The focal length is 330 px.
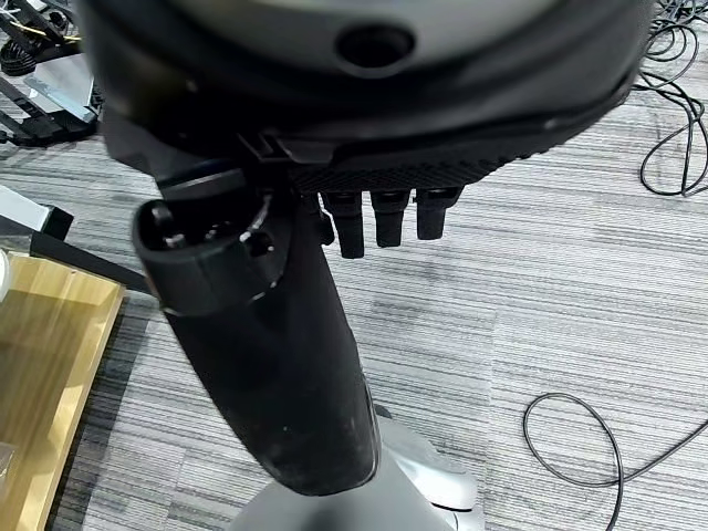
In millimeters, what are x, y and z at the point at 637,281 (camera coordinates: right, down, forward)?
(464, 11, 543)

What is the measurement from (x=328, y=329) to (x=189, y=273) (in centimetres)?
4.2

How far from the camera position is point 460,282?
1.885 ft

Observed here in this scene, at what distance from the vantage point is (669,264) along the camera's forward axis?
0.546 metres

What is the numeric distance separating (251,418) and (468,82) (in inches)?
3.62

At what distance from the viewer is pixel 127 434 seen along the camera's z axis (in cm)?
56.2

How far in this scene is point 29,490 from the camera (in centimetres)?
45.8

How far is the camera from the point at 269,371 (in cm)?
8.4

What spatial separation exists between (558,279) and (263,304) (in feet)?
1.977

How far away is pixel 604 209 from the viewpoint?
0.586 meters

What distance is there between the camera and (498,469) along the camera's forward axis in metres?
0.480

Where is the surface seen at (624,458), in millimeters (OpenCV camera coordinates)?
(383, 259, 467)

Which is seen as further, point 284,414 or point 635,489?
point 635,489

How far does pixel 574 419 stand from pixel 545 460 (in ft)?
0.242

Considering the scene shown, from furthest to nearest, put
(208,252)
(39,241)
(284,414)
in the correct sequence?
(39,241) > (284,414) > (208,252)

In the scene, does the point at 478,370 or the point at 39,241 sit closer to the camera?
the point at 39,241

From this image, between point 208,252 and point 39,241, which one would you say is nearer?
point 208,252

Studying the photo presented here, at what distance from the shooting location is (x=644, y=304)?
1.740ft

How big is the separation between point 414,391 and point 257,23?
54.1cm

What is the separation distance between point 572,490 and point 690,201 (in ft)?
1.723

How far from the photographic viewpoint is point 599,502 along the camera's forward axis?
454mm

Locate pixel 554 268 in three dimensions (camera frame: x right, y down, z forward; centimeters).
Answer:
(34.1, -1.1, 56.4)

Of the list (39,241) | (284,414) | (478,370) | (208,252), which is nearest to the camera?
(208,252)
